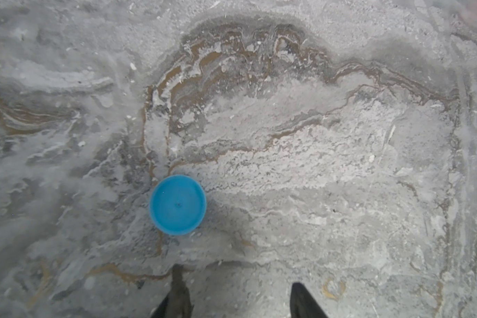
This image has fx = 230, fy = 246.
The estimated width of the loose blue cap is 26mm.
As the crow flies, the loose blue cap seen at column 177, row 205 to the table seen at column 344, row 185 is 99mm.
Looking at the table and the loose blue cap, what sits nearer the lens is the loose blue cap.
